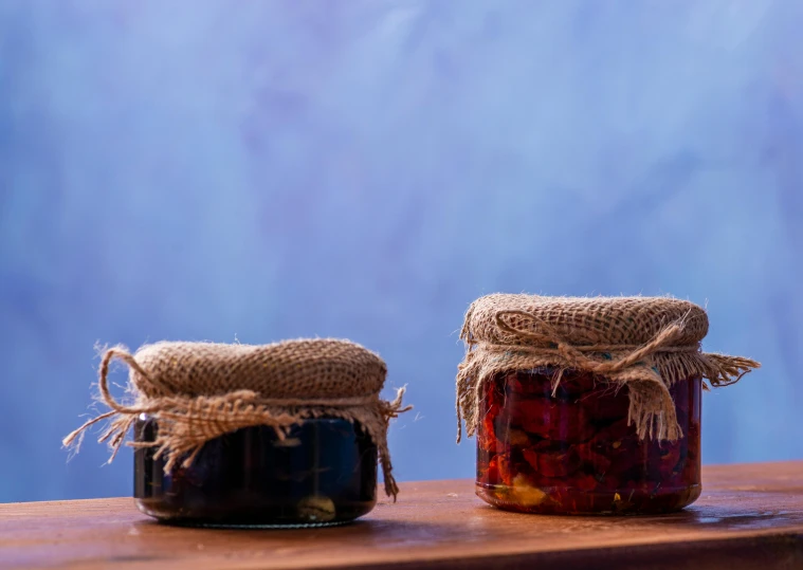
How much length does the glass jar @ (x=261, y=477) have? (Unit: mm)
Answer: 79 mm
How far is it from the red filled jar @ (x=587, y=403) over to the glass jar @ (x=261, y=477)? (Unit: mm)
Answer: 124 mm
What is the depth value of the red filled jar @ (x=587, y=403)? (Unit: mm)
Answer: 560 mm
Give the true size of the dark filled jar @ (x=253, y=430) along its longest axis. (Unit: mm)
Answer: 105 mm
I'm about to grab the red filled jar @ (x=587, y=403). How wide is it? (Unit: mm)
Answer: 76 mm
Whats the length of the red filled jar @ (x=587, y=403)
(Unit: mm)
Answer: 107 mm
